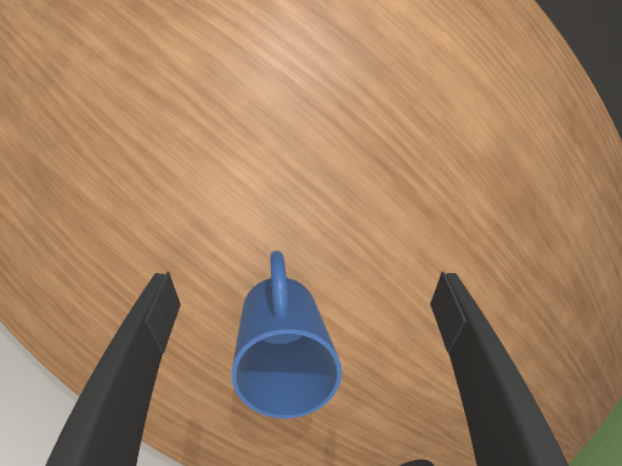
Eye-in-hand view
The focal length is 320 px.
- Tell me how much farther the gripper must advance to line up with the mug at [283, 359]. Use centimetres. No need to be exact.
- Approximately 8 centimetres
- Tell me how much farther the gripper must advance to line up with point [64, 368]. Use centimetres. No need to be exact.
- Approximately 6 centimetres
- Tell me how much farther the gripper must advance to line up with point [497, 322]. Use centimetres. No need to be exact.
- Approximately 14 centimetres
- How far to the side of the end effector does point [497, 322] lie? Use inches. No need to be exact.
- 9 inches right
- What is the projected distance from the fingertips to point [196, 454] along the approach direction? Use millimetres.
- Approximately 25 millimetres
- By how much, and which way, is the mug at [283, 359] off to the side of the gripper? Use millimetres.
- 21 millimetres left
